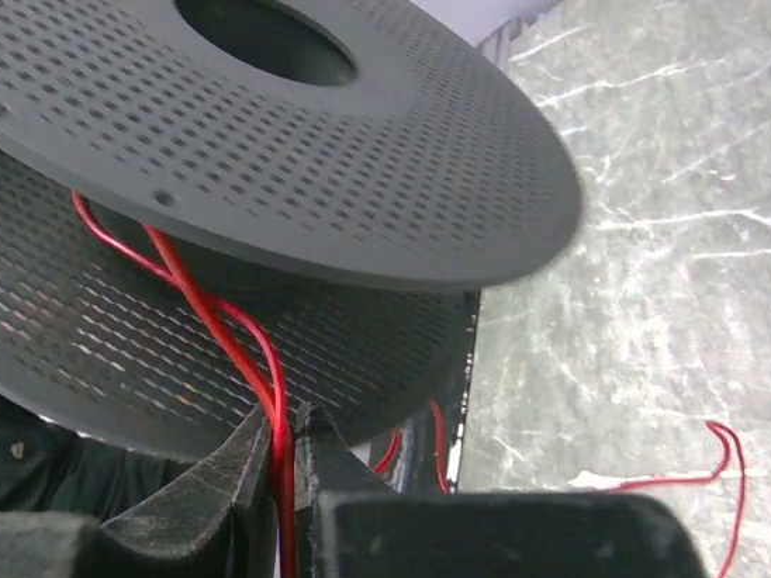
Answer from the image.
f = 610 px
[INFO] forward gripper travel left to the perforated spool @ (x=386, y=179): 1in
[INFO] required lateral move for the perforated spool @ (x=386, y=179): Right
